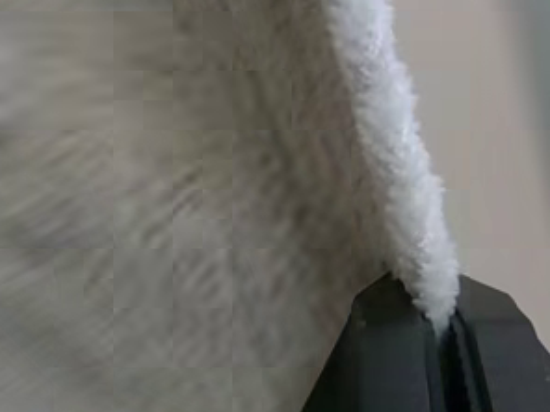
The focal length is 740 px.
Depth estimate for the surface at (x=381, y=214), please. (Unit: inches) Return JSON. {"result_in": 3.3}
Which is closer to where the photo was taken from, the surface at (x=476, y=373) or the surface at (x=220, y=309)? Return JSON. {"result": "surface at (x=476, y=373)"}
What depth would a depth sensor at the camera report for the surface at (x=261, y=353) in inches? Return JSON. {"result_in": 3.8}
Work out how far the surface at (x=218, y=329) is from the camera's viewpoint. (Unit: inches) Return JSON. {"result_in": 3.9}
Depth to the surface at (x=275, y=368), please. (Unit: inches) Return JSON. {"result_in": 3.8}
